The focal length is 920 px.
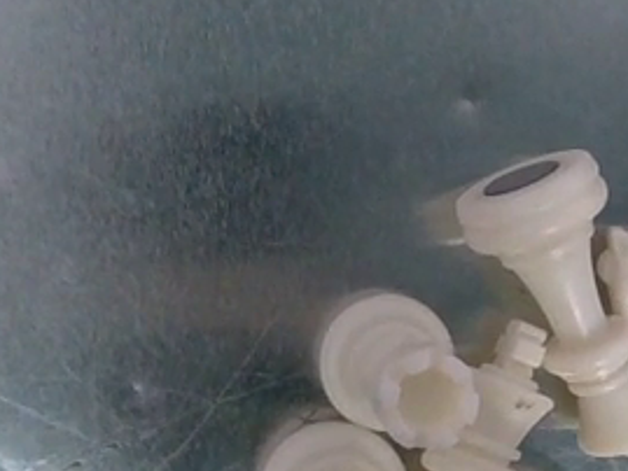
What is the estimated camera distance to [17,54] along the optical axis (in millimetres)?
120

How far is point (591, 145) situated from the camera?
128mm

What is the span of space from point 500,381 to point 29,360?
0.201 ft

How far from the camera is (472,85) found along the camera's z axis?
0.126m

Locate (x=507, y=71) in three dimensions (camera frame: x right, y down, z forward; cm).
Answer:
(2.7, -2.3, 12.6)

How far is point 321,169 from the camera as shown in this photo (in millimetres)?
124

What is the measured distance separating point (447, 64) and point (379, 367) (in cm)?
4.3

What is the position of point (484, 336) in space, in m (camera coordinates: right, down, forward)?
(0.024, 0.014, 0.127)

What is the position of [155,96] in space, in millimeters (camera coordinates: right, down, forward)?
(-21, -18, 121)

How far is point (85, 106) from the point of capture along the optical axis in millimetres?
121

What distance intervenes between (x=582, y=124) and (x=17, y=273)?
7.9 centimetres

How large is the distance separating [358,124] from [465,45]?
0.062ft

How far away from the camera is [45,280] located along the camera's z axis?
0.397 ft

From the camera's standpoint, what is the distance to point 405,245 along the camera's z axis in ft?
0.412

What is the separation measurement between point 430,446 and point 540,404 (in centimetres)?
1.6

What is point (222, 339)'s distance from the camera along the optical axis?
12.4 cm

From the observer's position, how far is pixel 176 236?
0.402ft

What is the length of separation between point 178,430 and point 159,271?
0.070 feet
